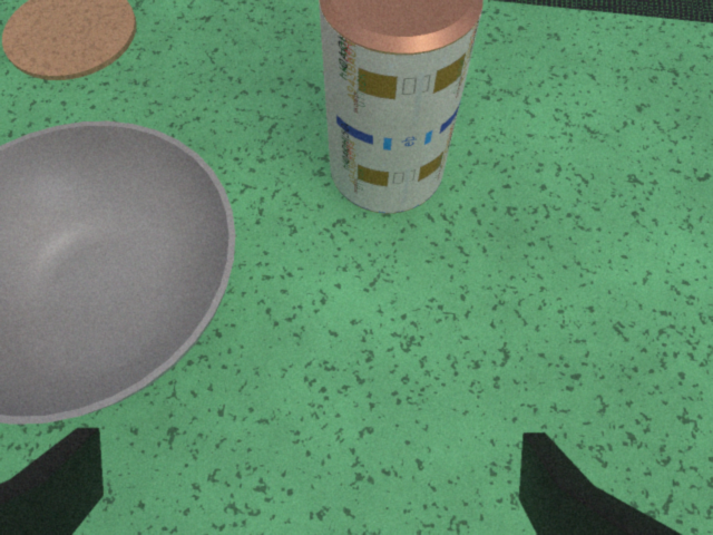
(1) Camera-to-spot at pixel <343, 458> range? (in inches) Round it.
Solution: 10 in.
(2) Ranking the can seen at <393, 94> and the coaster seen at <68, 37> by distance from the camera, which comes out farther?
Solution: The coaster.
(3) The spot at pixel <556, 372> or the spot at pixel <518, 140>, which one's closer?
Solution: The spot at pixel <556, 372>.
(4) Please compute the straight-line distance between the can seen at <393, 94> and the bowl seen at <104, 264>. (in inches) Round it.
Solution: 7 in.
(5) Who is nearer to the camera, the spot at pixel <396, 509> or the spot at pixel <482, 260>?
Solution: The spot at pixel <396, 509>.
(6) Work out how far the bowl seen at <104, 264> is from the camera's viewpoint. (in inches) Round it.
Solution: 12 in.
